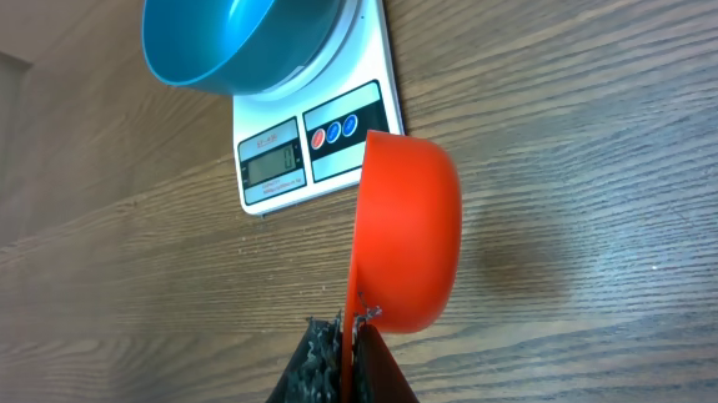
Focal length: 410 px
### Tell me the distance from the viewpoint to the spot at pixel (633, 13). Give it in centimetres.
About 21.1 cm.

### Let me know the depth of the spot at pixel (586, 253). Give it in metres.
About 0.205 m.

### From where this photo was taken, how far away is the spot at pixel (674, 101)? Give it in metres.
About 0.195 m.

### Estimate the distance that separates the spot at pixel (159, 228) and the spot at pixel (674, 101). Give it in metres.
About 0.441 m.

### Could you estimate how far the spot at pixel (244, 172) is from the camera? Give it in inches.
About 13.3 in.

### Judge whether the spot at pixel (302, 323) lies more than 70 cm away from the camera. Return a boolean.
False

